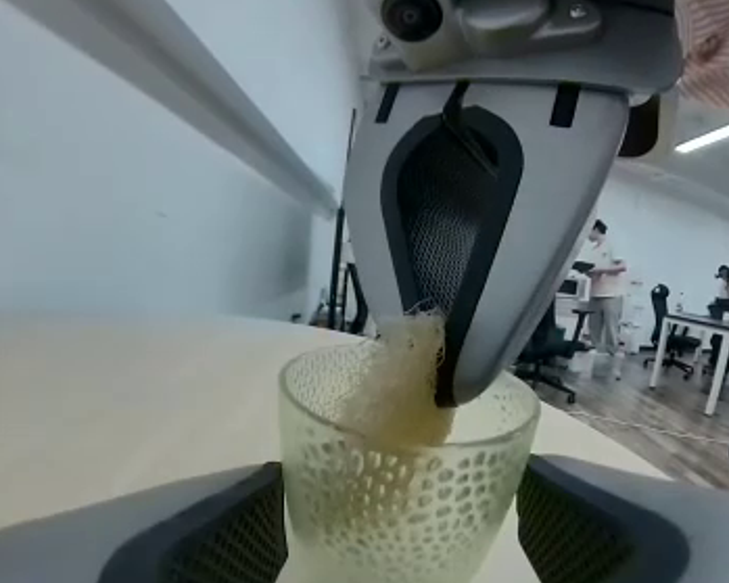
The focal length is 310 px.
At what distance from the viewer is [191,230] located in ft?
3.633

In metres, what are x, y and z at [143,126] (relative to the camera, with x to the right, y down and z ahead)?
(-0.639, -0.470, 0.770)

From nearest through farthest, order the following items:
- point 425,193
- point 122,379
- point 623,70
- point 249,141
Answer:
point 623,70 < point 425,193 < point 122,379 < point 249,141

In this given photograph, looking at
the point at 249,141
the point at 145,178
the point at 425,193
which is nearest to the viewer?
the point at 425,193

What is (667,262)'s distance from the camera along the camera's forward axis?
3.343 metres

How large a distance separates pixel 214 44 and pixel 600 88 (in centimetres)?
112.5

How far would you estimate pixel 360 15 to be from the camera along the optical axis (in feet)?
7.347

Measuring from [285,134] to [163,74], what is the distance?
73.8 centimetres

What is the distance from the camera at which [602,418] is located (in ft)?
5.818

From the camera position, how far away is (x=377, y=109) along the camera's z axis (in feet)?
0.426

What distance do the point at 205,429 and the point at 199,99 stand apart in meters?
1.193

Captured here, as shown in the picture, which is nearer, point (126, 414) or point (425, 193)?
point (425, 193)

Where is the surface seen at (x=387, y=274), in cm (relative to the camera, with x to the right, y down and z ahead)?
(0.9, -0.7, 12.2)

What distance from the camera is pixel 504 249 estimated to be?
99 millimetres

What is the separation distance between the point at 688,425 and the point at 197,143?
346.8 cm

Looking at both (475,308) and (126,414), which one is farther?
(126,414)

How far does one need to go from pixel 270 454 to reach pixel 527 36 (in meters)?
0.254

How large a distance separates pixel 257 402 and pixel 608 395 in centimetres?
296.7

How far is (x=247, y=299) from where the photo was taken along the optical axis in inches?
65.16

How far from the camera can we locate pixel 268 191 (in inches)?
69.12

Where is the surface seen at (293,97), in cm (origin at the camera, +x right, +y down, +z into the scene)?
(-38.5, -100.4, 150.6)

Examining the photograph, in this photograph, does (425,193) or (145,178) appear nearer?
(425,193)

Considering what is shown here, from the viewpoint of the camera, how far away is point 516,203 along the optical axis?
0.321 feet
